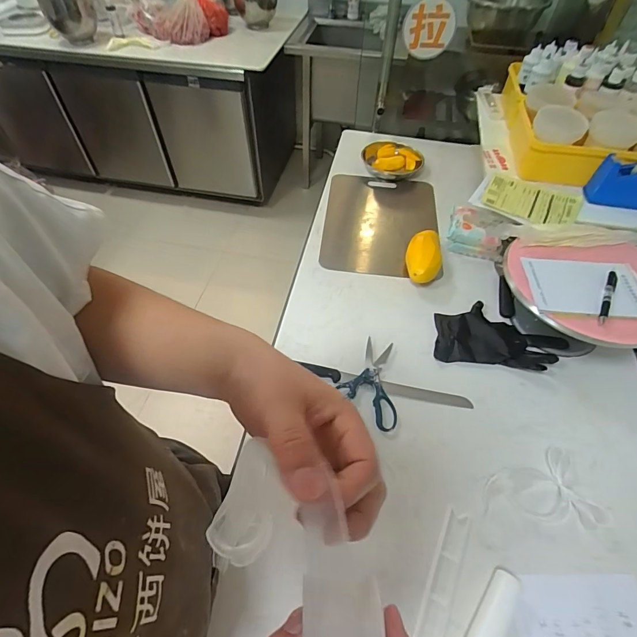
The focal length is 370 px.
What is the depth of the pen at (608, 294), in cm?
62.5
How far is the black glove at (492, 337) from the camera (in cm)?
74.1
